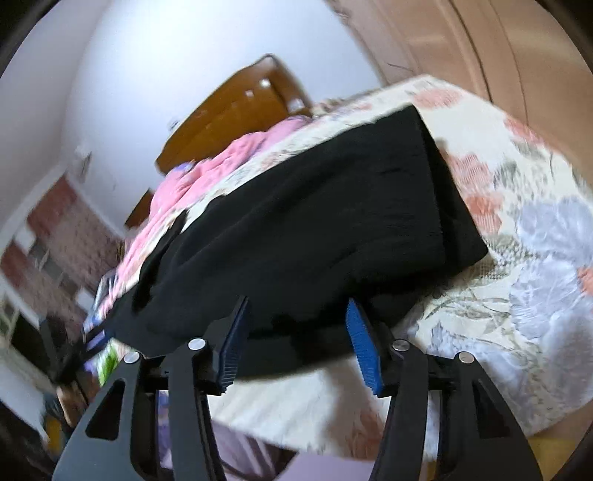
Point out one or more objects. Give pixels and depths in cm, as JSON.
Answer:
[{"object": "pants", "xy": [315, 207], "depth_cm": 18.5}]

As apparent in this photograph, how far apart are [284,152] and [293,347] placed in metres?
0.42

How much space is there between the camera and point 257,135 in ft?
4.65

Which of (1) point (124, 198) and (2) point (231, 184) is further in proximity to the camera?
(1) point (124, 198)

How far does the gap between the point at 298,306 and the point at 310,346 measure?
0.03 metres

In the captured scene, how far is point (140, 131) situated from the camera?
6.396 ft

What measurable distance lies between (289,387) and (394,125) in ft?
0.73

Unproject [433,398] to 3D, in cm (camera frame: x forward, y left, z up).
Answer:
(7.7, -6.5, -7.4)

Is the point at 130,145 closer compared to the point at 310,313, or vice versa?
the point at 310,313

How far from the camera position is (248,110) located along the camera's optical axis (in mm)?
1571

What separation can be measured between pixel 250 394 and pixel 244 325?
8.4cm

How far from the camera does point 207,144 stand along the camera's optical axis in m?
1.84

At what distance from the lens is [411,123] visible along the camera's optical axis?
0.515ft

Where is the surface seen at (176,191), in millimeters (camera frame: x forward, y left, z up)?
(1485, 900, 402)

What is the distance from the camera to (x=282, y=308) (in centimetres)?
14.9

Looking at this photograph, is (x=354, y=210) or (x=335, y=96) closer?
(x=354, y=210)

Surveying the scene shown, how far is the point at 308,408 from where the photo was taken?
0.371ft

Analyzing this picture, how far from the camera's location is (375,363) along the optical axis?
68 mm
